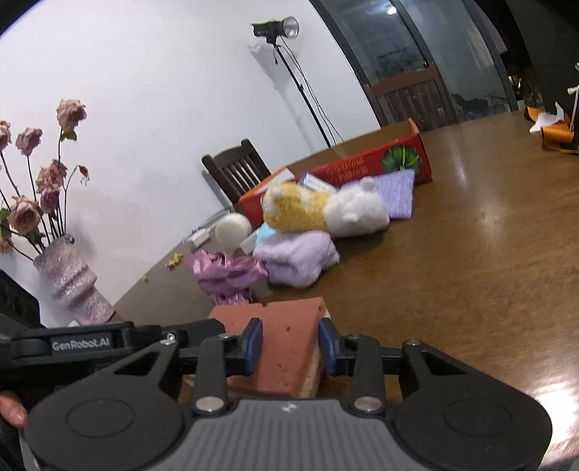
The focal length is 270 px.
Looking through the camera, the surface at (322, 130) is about 1775 millimeters away.
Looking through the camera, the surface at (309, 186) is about 347 millimeters away.
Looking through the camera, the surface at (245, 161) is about 1256 millimeters away.
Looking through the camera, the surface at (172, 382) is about 71 millimeters away.
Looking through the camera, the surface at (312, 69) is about 1623 millimeters away.
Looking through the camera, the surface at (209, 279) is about 273 millimeters away.
